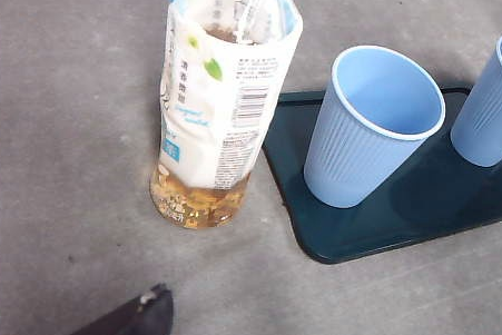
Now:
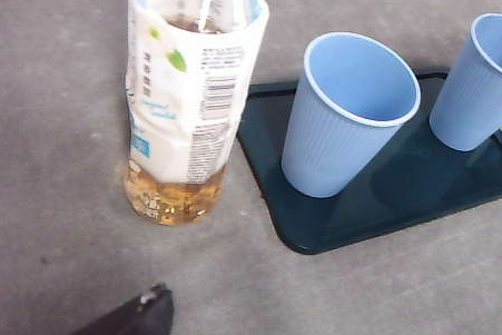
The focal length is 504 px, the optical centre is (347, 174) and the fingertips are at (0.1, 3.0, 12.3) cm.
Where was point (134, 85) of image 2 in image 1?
[170, 91]
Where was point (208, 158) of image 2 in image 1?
[236, 165]
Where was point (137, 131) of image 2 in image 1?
[169, 136]
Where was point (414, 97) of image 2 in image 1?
[439, 112]
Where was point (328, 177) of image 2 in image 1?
[350, 188]
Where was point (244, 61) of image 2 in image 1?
[277, 72]
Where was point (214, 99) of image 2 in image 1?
[246, 108]
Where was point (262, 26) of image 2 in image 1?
[296, 38]
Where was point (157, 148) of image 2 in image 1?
[187, 153]
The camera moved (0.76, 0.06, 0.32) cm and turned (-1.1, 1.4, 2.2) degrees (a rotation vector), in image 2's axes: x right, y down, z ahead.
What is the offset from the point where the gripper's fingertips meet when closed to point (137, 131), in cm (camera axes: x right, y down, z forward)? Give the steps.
Same point in image 1: (169, 136)
Lens distortion: small
Corrected for the turn = (169, 136) rotated by (1.1, -1.4, -2.2) degrees = (153, 133)
Parallax in x = 153 − 137 = 16 px
Pixels from centre = 153 − 347 = -194 px
Depth = (focal length × move right − pixels from centre × move ahead) ÷ parallax = (504 × 0.76 − (-194) × 0.32) ÷ 16 = (383.04 − (-62.08)) ÷ 16 = 445.12 ÷ 16 = 27.8 cm
Right of the camera = (x − centre x) × depth ÷ focal length = (137 − 347) × 27.8 ÷ 504 = -11.6 cm
Down from the camera = (y − centre y) × depth ÷ focal length = (131 − 174) × 27.8 ÷ 504 = -2.4 cm
From the fingertips = (right, down, depth) − fingertips = (-11.6, -2.4, 27.8) − (0.1, 3.0, 12.3) = (-11.7, -5.4, 15.5) cm
If I closed now, would that point be between the fingertips? no
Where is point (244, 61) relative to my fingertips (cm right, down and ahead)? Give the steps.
Same point in image 1: (277, 72)
Lens distortion: small
Corrected for the turn = (277, 72) rotated by (1.1, -1.4, -2.2) degrees = (260, 65)
Parallax in x = 260 − 244 = 16 px
Pixels from centre = 260 − 347 = -87 px
Depth = (focal length × move right − pixels from centre × move ahead) ÷ parallax = (504 × 0.76 − (-87) × 0.32) ÷ 16 = (383.04 − (-27.84)) ÷ 16 = 410.88 ÷ 16 = 25.7 cm
Right of the camera = (x − centre x) × depth ÷ focal length = (244 − 347) × 25.7 ÷ 504 = -5.3 cm
Down from the camera = (y − centre y) × depth ÷ focal length = (61 − 174) × 25.7 ÷ 504 = -5.8 cm
From the fingertips = (right, down, depth) − fingertips = (-5.3, -5.8, 25.7) − (0.1, 3.0, 12.3) = (-5.4, -8.8, 13.4) cm
If I closed now, would that point be between the fingertips? no
